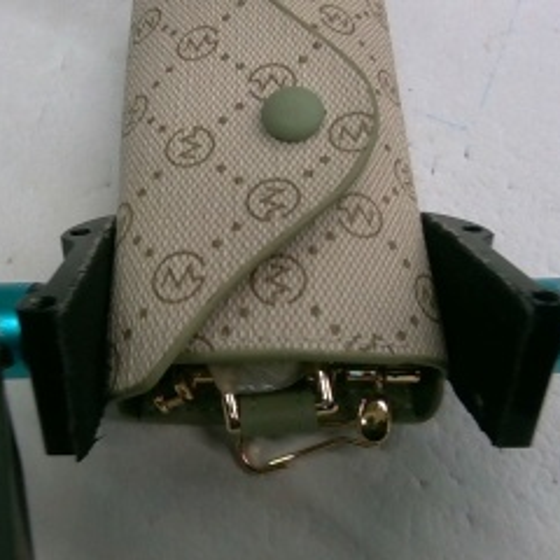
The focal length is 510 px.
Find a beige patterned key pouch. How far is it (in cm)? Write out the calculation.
Location: (274, 274)
Edge pixels: (122, 199), (414, 199)
Size in the image = 414 - 122 = 292 px
Real size ≈ 4.9 cm
Distance from the camera = focal length · real size / size in the image = 510 · 4.9 / 292 = 8.6 cm
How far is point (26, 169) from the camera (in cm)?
11.5
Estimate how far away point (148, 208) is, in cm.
8.1
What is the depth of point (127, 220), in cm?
8.1
